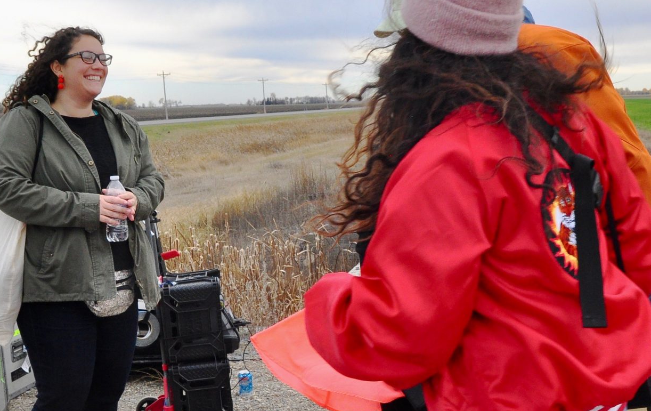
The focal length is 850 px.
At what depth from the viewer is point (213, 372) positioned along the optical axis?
14.9 feet

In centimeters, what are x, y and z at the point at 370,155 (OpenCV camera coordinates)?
(9, -10, 173)

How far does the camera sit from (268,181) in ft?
80.2

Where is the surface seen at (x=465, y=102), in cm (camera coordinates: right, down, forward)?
(26, -19, 154)

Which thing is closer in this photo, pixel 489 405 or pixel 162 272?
pixel 489 405

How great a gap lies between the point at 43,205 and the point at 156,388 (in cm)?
250

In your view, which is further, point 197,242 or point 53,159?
point 197,242

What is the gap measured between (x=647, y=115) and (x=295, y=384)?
7391cm

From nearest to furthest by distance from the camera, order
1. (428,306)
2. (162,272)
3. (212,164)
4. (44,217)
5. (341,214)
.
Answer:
1. (428,306)
2. (341,214)
3. (44,217)
4. (162,272)
5. (212,164)

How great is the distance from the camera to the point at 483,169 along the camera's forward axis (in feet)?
4.65

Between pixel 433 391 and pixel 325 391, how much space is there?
4.46 ft

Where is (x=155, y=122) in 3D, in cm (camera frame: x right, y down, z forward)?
(-1484, -750, 7824)

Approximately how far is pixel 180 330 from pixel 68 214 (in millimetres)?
1341

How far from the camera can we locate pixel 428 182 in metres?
1.42

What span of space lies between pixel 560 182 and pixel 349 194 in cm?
47

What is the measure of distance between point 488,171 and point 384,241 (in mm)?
212

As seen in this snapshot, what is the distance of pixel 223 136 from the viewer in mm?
53185

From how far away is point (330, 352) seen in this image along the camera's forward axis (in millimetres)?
1556

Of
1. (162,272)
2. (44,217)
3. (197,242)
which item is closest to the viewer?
(44,217)

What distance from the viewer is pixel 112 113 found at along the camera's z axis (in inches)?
149

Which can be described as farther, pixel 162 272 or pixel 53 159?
pixel 162 272

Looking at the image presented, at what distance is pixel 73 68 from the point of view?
3.48 metres

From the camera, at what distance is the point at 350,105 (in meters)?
1.82
